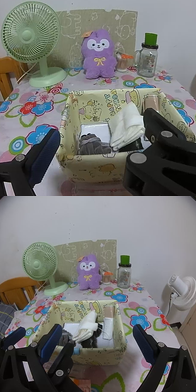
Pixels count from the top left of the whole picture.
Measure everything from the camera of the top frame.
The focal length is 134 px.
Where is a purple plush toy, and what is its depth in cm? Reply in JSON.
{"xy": [99, 57], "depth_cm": 50.1}
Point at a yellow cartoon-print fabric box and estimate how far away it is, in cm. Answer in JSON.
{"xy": [91, 167], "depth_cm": 14.1}
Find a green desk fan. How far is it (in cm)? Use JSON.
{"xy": [33, 50], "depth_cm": 35.9}
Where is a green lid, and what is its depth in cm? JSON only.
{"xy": [151, 39], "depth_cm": 47.8}
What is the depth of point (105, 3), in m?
0.495
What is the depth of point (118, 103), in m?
0.279
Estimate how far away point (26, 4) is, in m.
0.279
